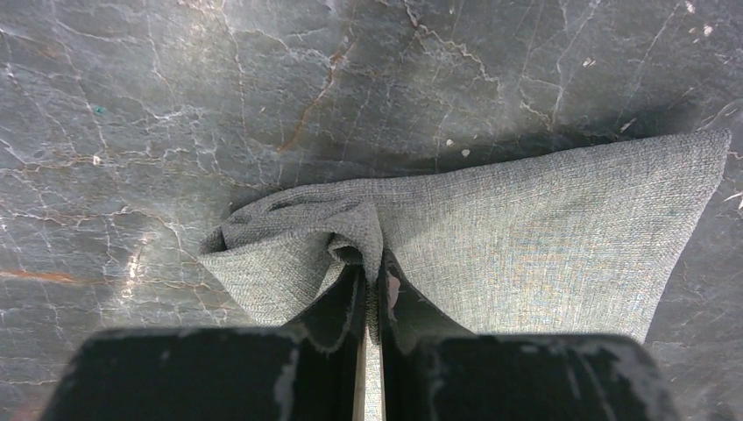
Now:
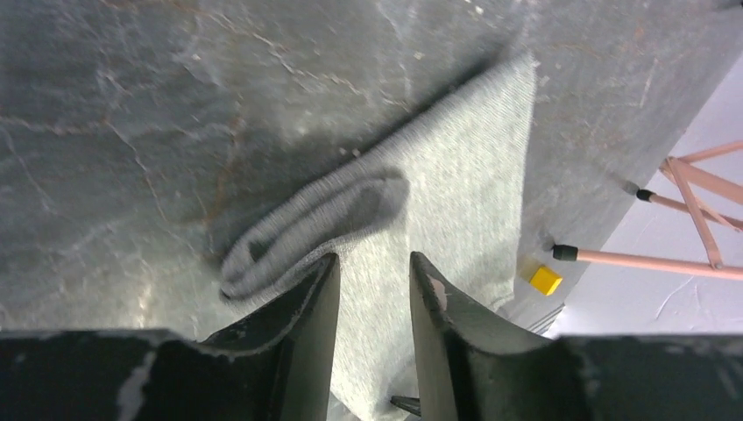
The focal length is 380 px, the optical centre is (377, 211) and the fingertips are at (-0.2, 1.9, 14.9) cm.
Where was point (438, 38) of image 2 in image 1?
[625, 49]
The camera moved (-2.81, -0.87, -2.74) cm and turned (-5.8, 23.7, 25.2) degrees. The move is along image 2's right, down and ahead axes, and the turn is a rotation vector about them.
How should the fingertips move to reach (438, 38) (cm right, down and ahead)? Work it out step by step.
Match in image 1: (625, 49)
Lens distortion: small
Without the rotation = (625, 49) rotated by (5.8, -23.7, -25.2) degrees = (363, -28)
Disparity in x = 363 − 438 = -75 px
Pixels from centre = 363 − 377 = -14 px
Depth = (focal length × move right − pixels from centre × move ahead) / disparity = (380 × (-2.81) − (-14) × (-2.74)) / (-75) = (-1067.8 − 38.36) / (-75) = -1106.16 / (-75) = 14.7 cm
Right of the camera = (x − centre x) × depth / focal length = (438 − 377) × 14.7 / 380 = 2.4 cm
Down from the camera = (y − centre y) × depth / focal length = (38 − 211) × 14.7 / 380 = -6.7 cm
From the fingertips = (right, down, depth) − fingertips = (2.4, -6.7, 14.7) − (-0.2, 1.9, 14.9) = (2.6, -8.6, -0.2) cm
Would closing now pinch that exact spot? no
